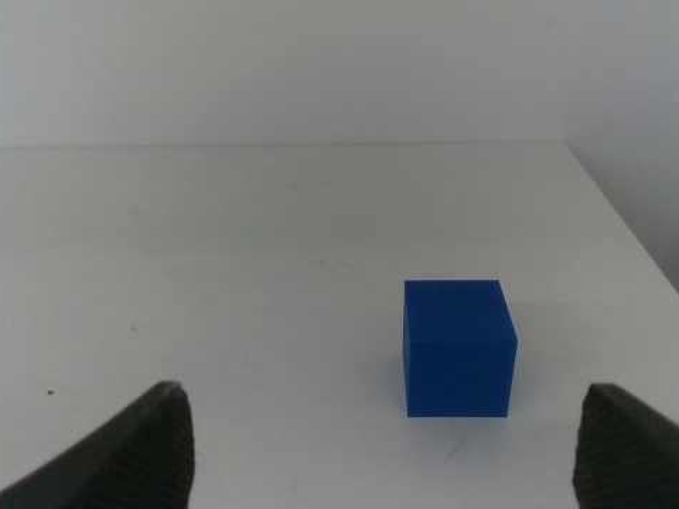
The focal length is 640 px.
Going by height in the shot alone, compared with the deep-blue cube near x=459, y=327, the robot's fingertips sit lower.
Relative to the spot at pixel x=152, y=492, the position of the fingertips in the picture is higher.
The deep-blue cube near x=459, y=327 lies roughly 18.9 centimetres from the fingertips.
